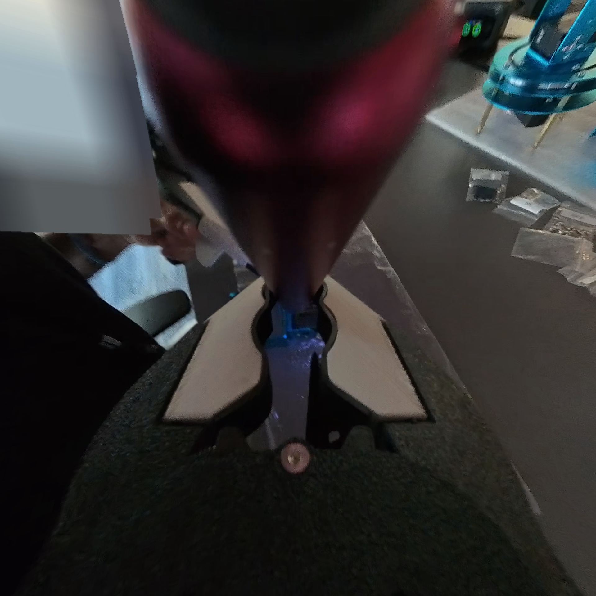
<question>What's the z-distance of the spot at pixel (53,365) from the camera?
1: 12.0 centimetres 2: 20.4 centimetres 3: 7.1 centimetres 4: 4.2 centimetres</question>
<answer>2: 20.4 centimetres</answer>
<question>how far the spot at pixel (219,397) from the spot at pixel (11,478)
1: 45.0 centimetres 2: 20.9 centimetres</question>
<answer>2: 20.9 centimetres</answer>
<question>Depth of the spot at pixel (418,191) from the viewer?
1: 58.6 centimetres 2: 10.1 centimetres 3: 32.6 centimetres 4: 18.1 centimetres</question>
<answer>3: 32.6 centimetres</answer>
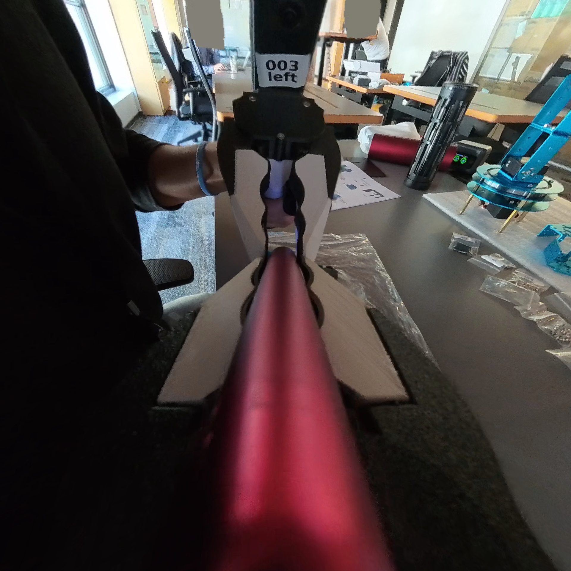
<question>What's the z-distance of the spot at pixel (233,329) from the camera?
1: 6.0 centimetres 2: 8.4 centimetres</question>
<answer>2: 8.4 centimetres</answer>
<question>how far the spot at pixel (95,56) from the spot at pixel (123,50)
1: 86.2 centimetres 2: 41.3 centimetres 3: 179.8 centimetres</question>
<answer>2: 41.3 centimetres</answer>
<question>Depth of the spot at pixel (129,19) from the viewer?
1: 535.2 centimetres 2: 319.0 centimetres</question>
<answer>2: 319.0 centimetres</answer>
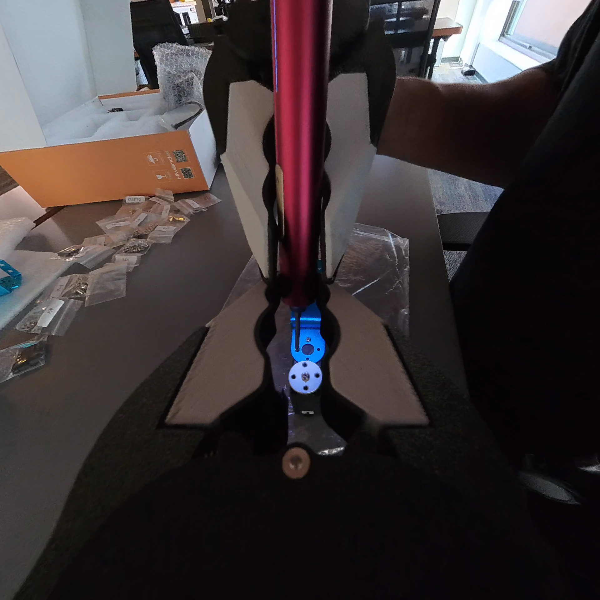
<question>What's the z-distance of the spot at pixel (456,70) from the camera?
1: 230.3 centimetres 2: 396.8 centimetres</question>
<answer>2: 396.8 centimetres</answer>
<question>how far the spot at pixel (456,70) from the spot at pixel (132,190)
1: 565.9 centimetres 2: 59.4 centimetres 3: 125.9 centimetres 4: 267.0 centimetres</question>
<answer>1: 565.9 centimetres</answer>
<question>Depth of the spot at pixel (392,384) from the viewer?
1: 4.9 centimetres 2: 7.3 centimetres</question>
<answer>2: 7.3 centimetres</answer>
